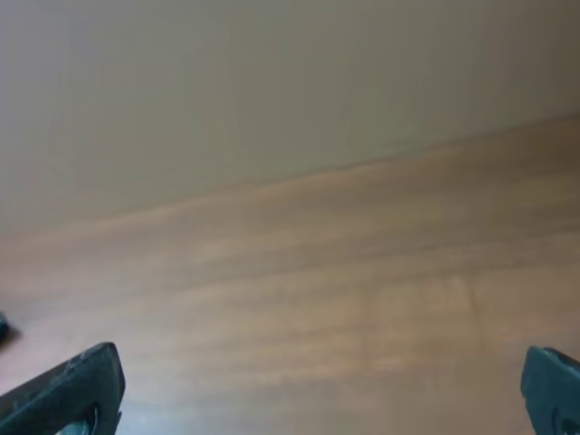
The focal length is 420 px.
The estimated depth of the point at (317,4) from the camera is 536 millimeters.
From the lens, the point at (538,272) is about 388 millimeters away.
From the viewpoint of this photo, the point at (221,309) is 492 millimeters away.
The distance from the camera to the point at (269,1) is 542 millimeters.
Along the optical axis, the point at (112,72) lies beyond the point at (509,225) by 175 millimeters.
